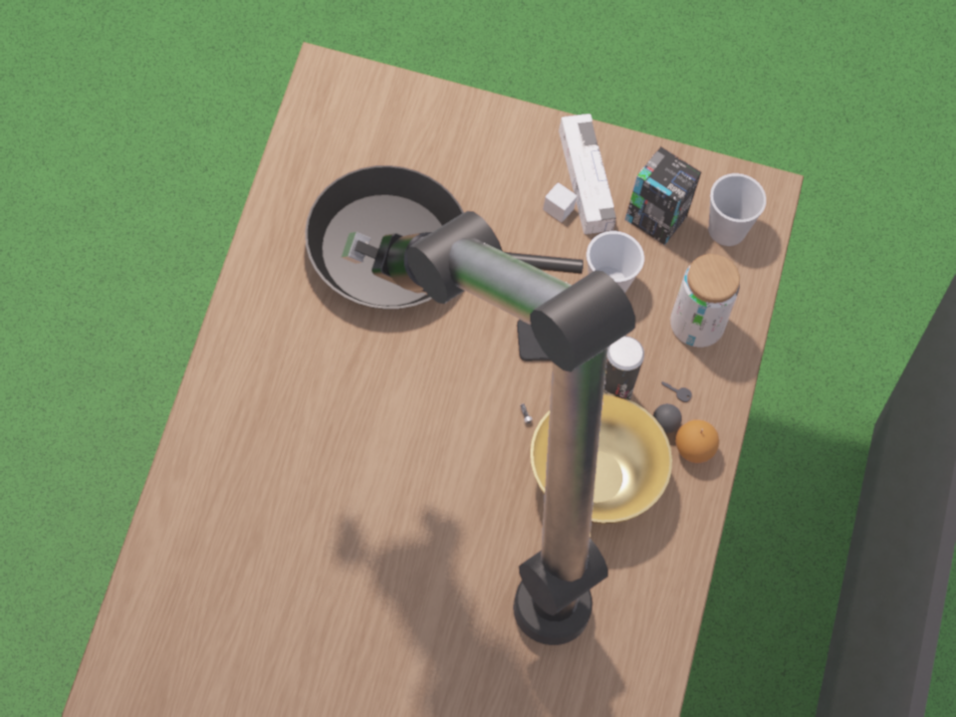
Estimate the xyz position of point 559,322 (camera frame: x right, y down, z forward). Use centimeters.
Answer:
(8.9, -4.0, 267.3)

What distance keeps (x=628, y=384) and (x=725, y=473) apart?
192 millimetres

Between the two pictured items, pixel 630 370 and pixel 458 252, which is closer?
pixel 458 252

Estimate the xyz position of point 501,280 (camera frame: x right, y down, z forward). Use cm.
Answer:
(2.7, -9.0, 281.7)

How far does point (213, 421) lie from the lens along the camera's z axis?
11.219 ft

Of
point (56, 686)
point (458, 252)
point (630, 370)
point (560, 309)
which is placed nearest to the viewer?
point (560, 309)

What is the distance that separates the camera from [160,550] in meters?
3.32

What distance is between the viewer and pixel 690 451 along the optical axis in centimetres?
341.7

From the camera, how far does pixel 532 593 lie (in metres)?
3.22

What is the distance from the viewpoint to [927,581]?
130.59 inches

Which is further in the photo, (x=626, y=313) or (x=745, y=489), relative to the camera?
(x=745, y=489)

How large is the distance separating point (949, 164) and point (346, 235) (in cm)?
150.1

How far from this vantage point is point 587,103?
4586 millimetres

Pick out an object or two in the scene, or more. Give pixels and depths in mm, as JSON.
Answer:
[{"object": "jar", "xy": [705, 300], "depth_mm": 3423}]

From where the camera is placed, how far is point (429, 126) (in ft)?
12.06

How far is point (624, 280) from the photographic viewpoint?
3491mm

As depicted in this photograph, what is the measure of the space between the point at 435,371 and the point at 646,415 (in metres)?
0.31

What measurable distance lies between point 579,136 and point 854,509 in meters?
0.98
